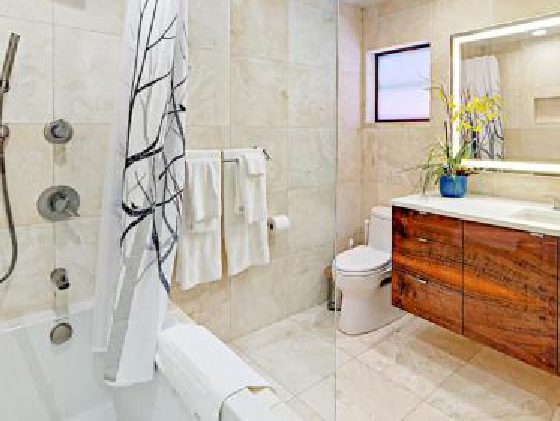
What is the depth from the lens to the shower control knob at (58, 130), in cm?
157.3
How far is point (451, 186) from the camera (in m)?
2.428
